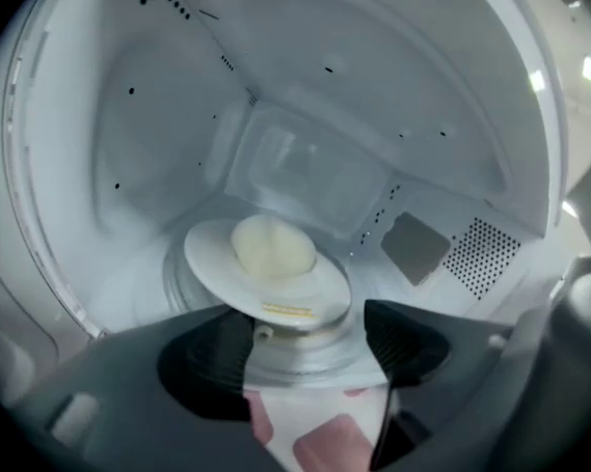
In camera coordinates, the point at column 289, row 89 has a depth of 15.5 cm.
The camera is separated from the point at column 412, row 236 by 19.2 cm.
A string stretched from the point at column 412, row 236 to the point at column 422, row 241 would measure 1.8 cm.
